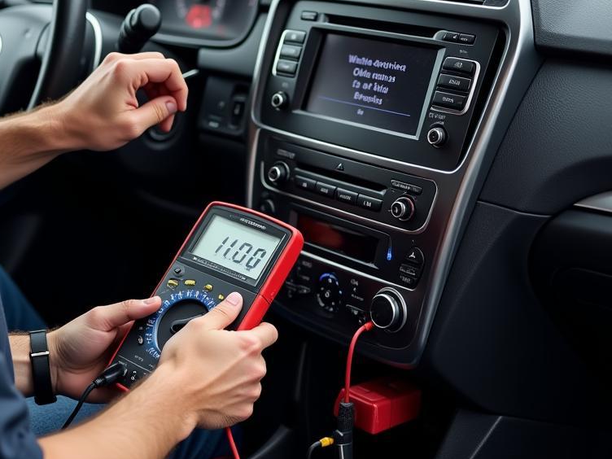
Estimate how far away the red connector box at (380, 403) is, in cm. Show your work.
Edge pixels: (350, 401), (420, 401)
Physical size ≈ 12.7 cm
Apparent size = 420 − 350 = 70 px
Focal length ≈ 1040 px
Distance = focal length × physical size / apparent size = 1040 × 12.7 / 70 = 188.7 cm
